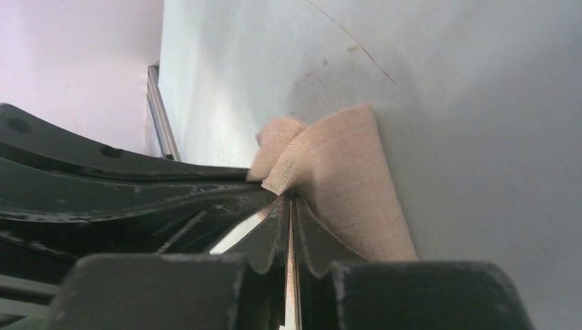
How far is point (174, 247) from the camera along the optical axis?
0.478 ft

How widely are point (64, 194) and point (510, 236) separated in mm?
153

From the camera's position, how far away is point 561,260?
7.9 cm

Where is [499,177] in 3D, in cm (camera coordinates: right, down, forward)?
(6.3, 0.4, 8.9)

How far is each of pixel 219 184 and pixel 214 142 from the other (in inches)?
6.54

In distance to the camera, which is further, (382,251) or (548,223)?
(382,251)

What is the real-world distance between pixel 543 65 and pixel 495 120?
0.69 inches

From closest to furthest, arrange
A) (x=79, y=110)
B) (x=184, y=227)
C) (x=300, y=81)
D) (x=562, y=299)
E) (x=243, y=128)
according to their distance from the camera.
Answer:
(x=562, y=299) → (x=184, y=227) → (x=300, y=81) → (x=243, y=128) → (x=79, y=110)

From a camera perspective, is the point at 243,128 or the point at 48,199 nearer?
the point at 48,199

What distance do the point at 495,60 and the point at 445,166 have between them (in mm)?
36

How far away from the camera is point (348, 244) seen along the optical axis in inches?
4.75

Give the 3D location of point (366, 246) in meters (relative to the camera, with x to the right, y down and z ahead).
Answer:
(0.029, 0.032, 0.117)

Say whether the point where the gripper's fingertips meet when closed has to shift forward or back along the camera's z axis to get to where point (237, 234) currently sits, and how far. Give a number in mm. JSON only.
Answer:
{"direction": "forward", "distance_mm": 124}

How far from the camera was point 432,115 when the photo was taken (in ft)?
0.345

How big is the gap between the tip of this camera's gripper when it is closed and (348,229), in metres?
0.039

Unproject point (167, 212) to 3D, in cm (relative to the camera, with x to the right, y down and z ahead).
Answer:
(-5.6, 2.1, 13.1)

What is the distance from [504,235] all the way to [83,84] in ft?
2.194

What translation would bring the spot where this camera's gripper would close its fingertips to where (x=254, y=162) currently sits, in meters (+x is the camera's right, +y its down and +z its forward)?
(-0.018, -0.018, 0.002)

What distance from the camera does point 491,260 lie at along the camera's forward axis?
0.307 ft

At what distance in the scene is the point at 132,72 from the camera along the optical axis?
56.8cm

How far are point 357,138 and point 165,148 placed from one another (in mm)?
454

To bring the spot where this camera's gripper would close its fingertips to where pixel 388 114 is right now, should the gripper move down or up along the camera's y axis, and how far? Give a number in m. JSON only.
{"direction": "up", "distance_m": 0.037}

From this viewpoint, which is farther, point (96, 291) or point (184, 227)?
point (184, 227)

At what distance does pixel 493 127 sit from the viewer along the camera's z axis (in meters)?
0.089

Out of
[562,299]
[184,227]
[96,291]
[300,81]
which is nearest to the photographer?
[96,291]

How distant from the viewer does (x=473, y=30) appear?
0.091 meters

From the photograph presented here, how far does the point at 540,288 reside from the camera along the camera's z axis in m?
0.083
